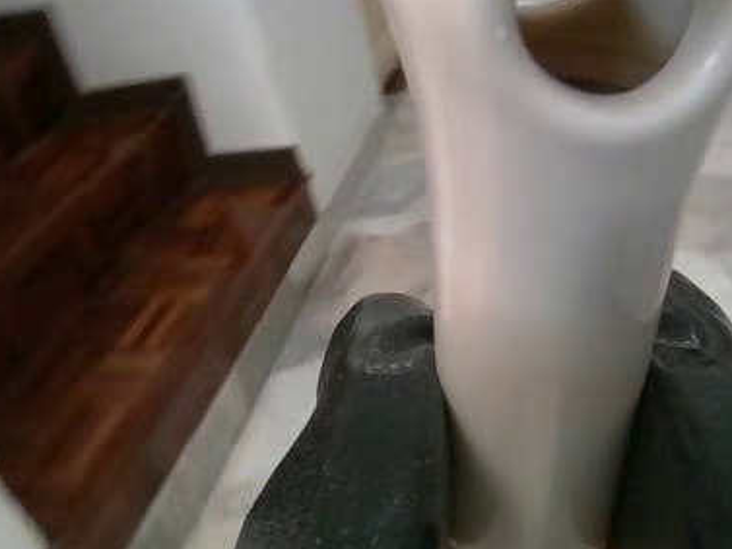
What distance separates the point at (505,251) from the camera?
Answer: I'd say 0.063 m.
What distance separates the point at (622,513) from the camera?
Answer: I'd say 0.080 m.
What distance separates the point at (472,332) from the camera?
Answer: I'd say 0.069 m.
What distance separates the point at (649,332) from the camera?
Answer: I'd say 0.070 m.
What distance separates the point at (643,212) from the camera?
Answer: I'd say 0.061 m.
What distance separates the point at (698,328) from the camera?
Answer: I'd say 0.082 m.
